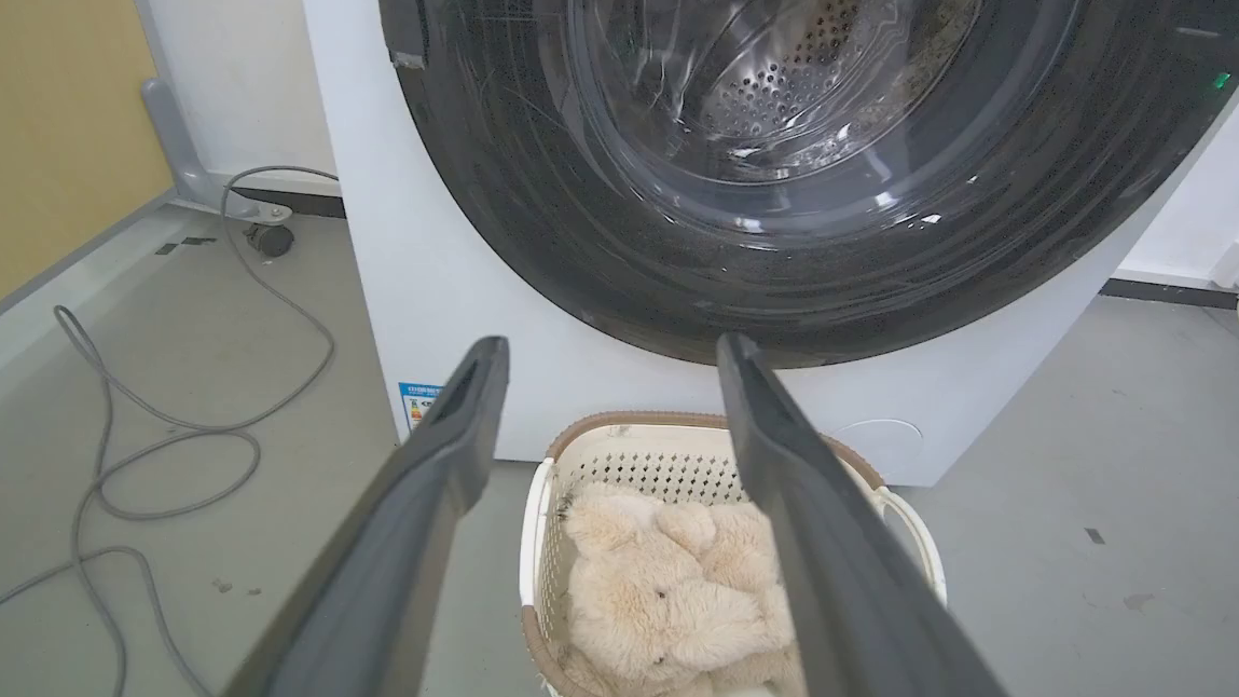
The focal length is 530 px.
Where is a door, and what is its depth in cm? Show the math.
Pixel: (542, 193)
Edges: (429, 156), (1187, 156)
Size in the image = 1187 - 429 = 758 px
Actual size ≈ 47.4 cm
Depth = focal length × actual size / size in the image = 530 × 47.4 / 758 = 33.1 cm
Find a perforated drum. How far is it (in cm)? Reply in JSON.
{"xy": [789, 95], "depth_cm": 38.4}
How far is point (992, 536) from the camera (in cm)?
60.6
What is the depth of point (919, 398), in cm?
50.9
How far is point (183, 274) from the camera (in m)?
0.809
